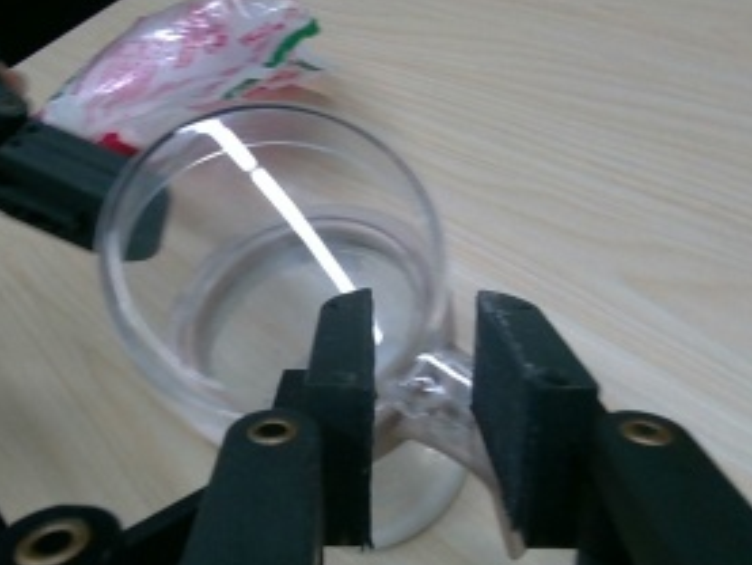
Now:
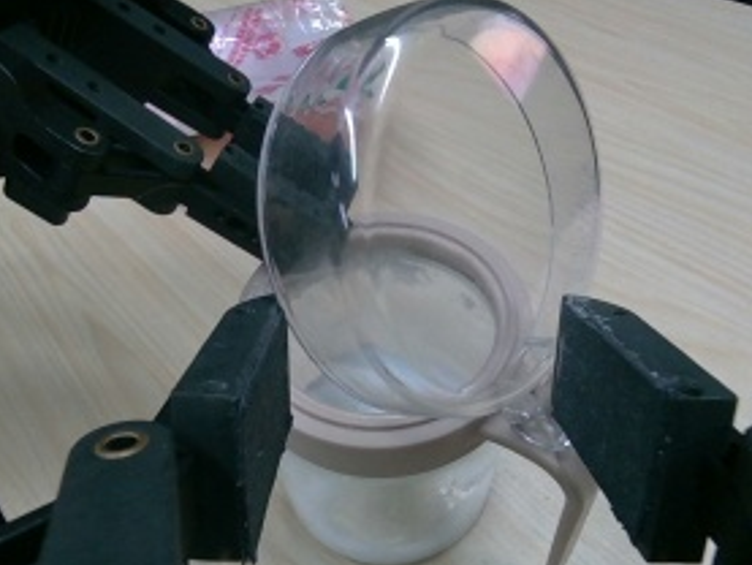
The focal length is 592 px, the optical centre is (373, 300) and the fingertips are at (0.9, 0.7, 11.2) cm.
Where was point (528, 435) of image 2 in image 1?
[433, 426]
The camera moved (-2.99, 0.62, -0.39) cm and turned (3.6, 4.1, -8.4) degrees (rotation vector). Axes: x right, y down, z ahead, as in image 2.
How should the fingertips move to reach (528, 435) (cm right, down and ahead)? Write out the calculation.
In image 1: (433, 426)
Lens distortion: small
Without the rotation = (433, 426) rotated by (-3.6, -4.1, 8.4) degrees = (369, 469)
Disparity in x = 369 - 528 = -159 px
Pixels from centre = 369 - 373 = -4 px
Depth = (focal length * move right - pixels from centre * move ahead) / disparity = (592 * (-2.99) - (-4) * (-0.39)) / (-159) = (-1770.08 - 1.56) / (-159) = -1771.64 / (-159) = 11.1 cm
Right of the camera = (x - centre x) * depth / focal length = (528 - 373) * 11.1 / 592 = 2.9 cm
Down from the camera = (y - centre y) * depth / focal length = (435 - 300) * 11.1 / 592 = 2.5 cm
Offset = (right, down, depth) - fingertips = (2.9, 2.5, 11.1) - (0.9, 0.7, 11.2) = (2.0, 1.8, -0.1) cm
If I closed now, would that point be between the fingertips? maybe
